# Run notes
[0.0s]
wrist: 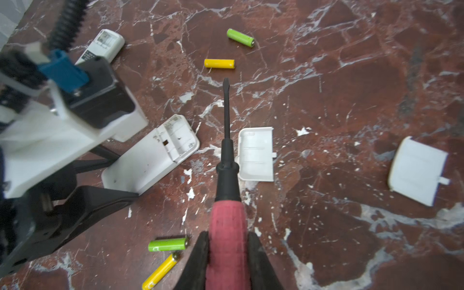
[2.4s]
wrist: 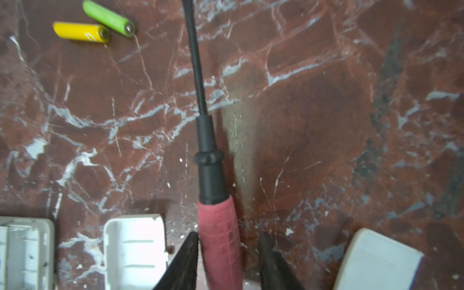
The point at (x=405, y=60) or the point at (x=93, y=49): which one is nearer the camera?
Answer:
the point at (x=405, y=60)
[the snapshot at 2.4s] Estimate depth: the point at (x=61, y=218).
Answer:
13.1 centimetres
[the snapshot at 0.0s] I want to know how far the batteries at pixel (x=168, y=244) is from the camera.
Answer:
17.4 centimetres
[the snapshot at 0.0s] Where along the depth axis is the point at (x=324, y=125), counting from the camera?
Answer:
17.7 centimetres
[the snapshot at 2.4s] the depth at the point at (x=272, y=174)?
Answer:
10.4 centimetres
